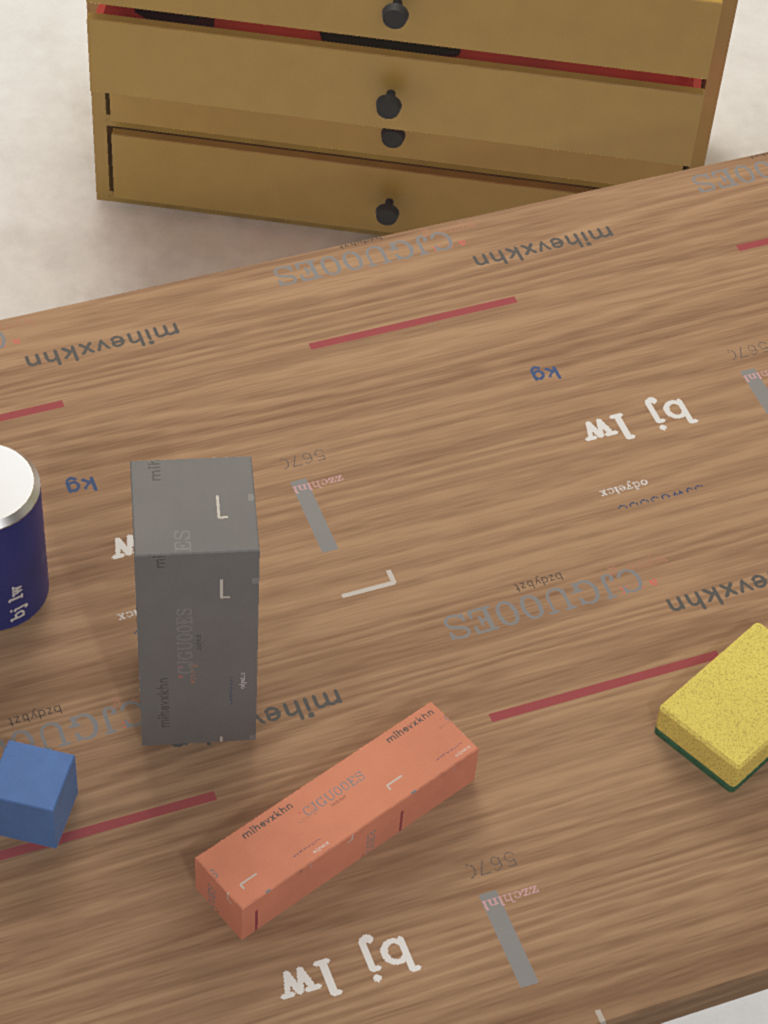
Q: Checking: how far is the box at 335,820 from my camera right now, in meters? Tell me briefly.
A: The scene depth at the box at 335,820 is 1.43 metres.
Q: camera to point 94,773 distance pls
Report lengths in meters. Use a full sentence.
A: From the viewpoint of this photo, point 94,773 is 1.48 metres away.
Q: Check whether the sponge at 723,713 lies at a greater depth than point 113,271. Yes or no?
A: No
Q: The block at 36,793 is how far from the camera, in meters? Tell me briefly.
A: The block at 36,793 is at a depth of 1.42 metres.
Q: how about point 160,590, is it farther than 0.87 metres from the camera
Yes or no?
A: Yes
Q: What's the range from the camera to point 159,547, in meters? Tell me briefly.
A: Measured from the camera, point 159,547 is 1.36 metres away.
